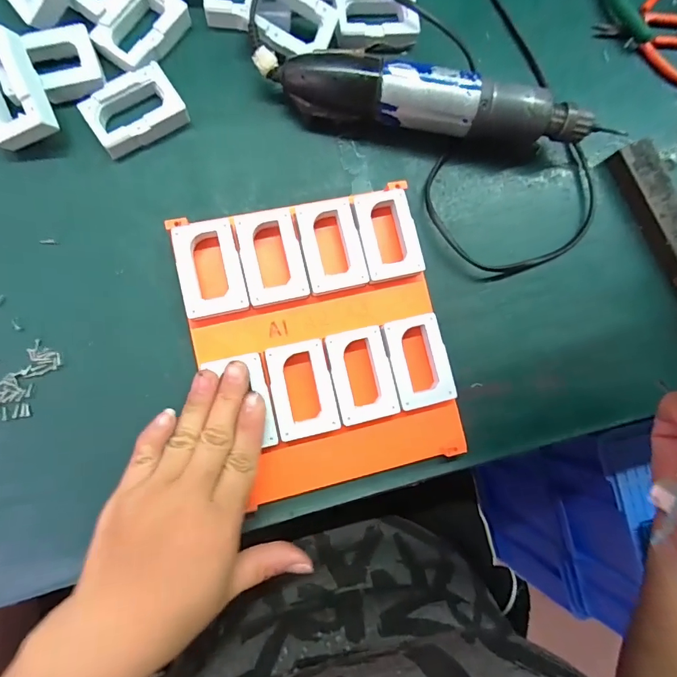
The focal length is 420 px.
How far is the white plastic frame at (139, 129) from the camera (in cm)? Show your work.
Edge pixels: (93, 133), (174, 87)
Real size: about 6.3 cm
Apparent size = sqrt((174 - 93)^2 + (133 - 87)^2) = 93 px
Distance from the camera = focal length * real size / apparent size = 420 * 6.3 / 93 = 28.5 cm
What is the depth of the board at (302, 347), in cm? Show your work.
Edge pixels: (283, 206), (350, 481)
Real size: about 19.0 cm
Apparent size = sqrt((350 - 283)^2 + (481 - 206)^2) = 283 px
Distance from the camera = focal length * real size / apparent size = 420 * 19.0 / 283 = 28.2 cm
